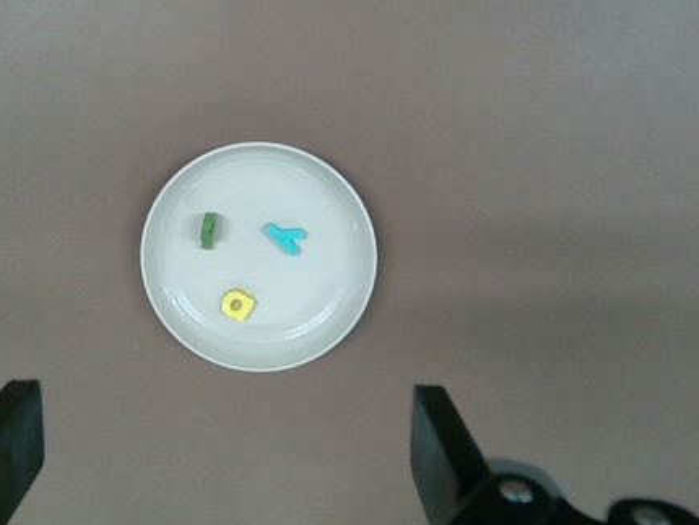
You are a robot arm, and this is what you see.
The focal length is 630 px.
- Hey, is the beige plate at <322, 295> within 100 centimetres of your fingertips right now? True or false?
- true
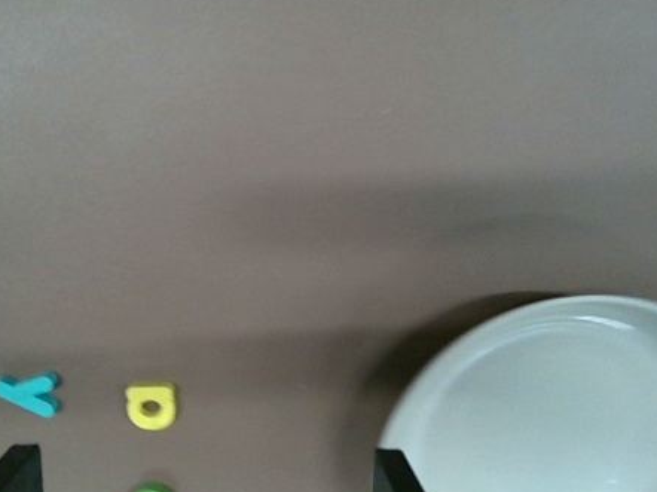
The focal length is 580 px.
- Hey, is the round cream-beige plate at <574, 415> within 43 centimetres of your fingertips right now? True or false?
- true
